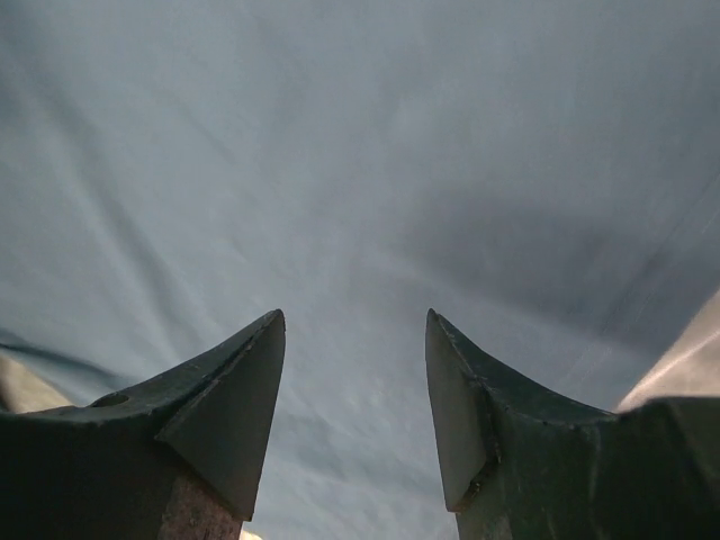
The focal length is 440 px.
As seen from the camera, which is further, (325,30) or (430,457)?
(430,457)

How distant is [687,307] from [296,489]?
23.4cm

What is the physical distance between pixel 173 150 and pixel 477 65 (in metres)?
0.146

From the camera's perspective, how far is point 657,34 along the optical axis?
0.131 m

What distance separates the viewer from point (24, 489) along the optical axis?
0.043 metres

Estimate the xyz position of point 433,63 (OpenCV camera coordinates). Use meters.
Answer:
(0.023, -0.073, 0.157)

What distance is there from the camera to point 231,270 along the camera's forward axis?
22.7 cm

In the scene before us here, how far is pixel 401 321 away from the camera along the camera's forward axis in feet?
0.660

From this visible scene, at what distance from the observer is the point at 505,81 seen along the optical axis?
0.150 metres

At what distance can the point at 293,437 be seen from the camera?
0.257 m

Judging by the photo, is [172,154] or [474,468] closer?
[474,468]

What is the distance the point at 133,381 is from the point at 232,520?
24.0cm

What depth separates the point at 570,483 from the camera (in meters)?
0.048

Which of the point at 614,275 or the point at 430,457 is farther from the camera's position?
the point at 430,457

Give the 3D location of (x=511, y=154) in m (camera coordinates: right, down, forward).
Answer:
(0.051, -0.041, 0.158)

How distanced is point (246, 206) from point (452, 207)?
97 mm

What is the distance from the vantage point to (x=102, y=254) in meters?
0.260

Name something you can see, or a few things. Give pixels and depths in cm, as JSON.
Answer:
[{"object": "cloth", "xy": [360, 147], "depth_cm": 17.8}]
